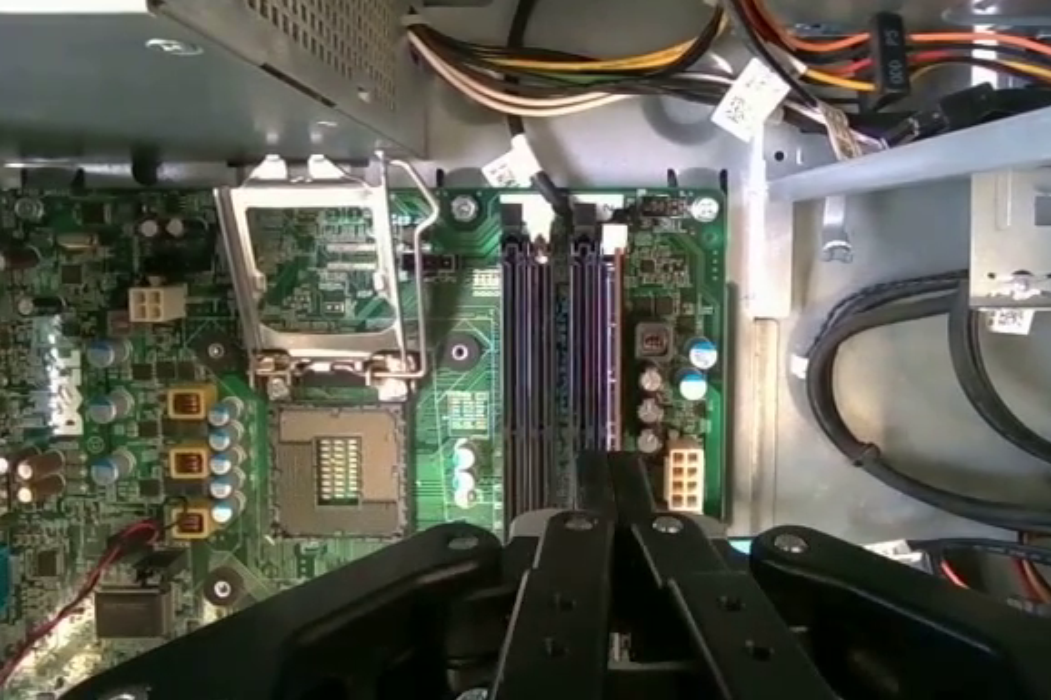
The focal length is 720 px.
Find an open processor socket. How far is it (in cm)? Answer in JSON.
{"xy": [340, 460], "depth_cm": 22.1}
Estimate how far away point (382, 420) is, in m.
0.22
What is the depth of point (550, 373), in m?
0.21
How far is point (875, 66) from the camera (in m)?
0.19
